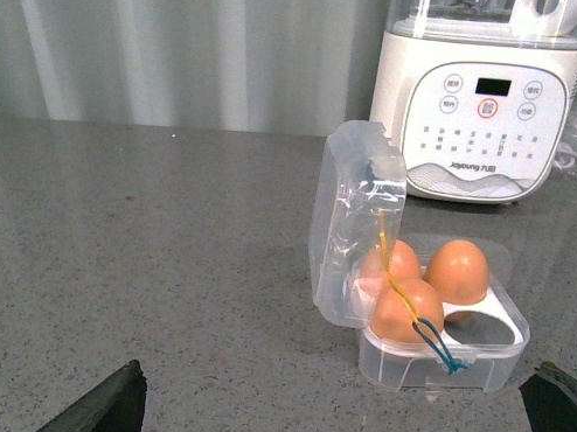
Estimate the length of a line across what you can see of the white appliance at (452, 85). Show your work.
Real size ≈ 18.9 cm
Endpoints: (378, 73), (569, 104)
Size in the image = √((569 - 378)² + (104 - 73)²) = 193 px
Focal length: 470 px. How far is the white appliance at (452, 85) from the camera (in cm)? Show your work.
Distance = focal length · real size / size in the image = 470 · 18.9 / 193 = 46.0 cm
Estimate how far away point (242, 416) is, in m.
0.25
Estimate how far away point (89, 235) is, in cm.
42.4
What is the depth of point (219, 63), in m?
0.70
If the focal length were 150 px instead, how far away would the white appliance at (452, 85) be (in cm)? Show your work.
Distance = focal length · real size / size in the image = 150 · 18.9 / 193 = 14.7 cm
